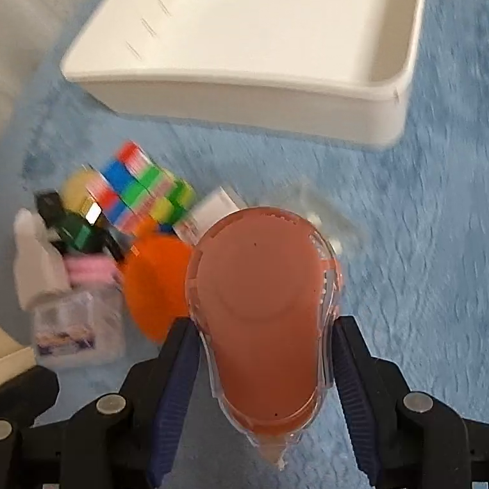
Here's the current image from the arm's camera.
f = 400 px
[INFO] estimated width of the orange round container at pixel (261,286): 3.8 cm
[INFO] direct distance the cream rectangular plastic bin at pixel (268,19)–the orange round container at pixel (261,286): 35.2 cm
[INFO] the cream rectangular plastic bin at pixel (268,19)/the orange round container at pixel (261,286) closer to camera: The orange round container
